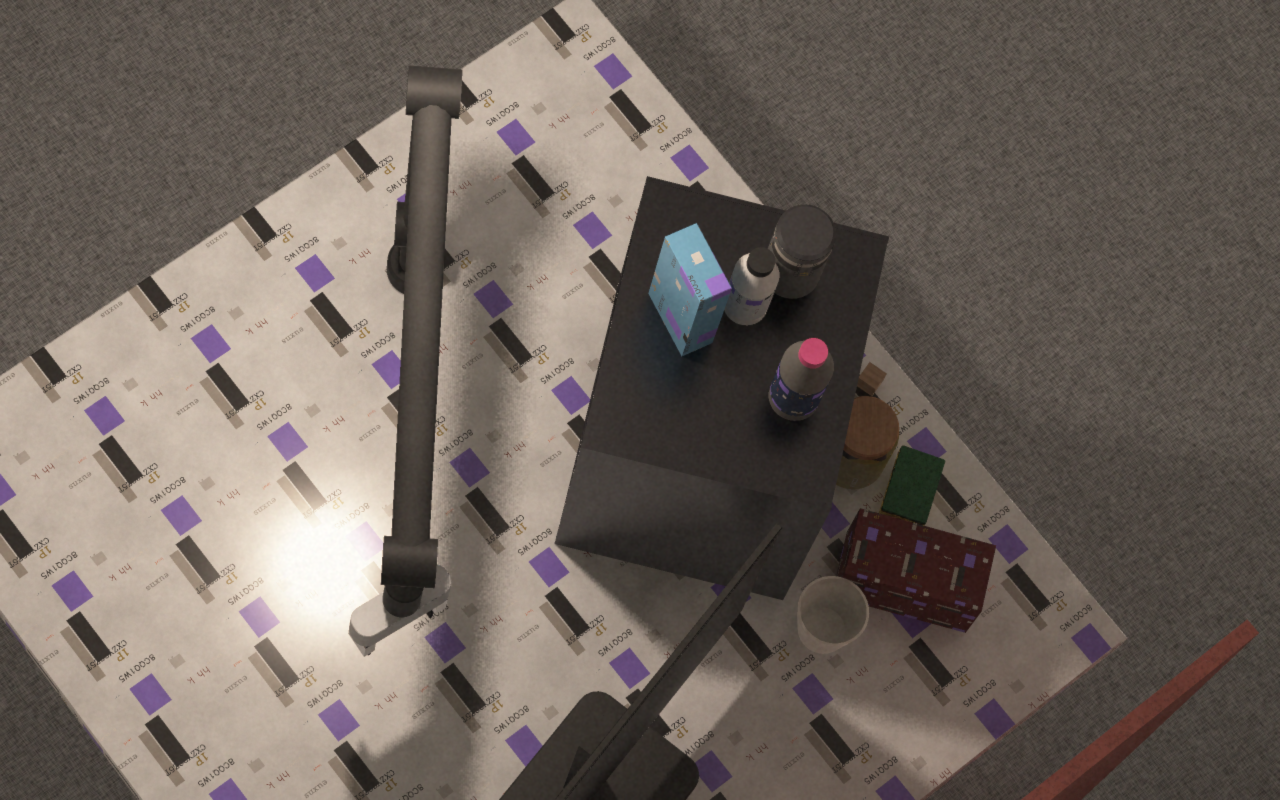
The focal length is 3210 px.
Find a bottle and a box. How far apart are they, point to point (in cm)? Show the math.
Bottle: pixel (752, 286), depth ≈ 348.4 cm
Box: pixel (917, 569), depth ≈ 378.0 cm
Gap in the image plane ≈ 38.2 cm
Depth gap = 378.0 − 348.4 = 29.6 cm
Total distance = √(gap in the image plane² + depth gap²) = √(38.2² + 29.6²) = 48.3 cm
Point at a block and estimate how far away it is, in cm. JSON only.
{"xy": [871, 378], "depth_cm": 393.1}
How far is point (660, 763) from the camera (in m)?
3.757
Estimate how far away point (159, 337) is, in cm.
388.0
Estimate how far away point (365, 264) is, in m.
3.940
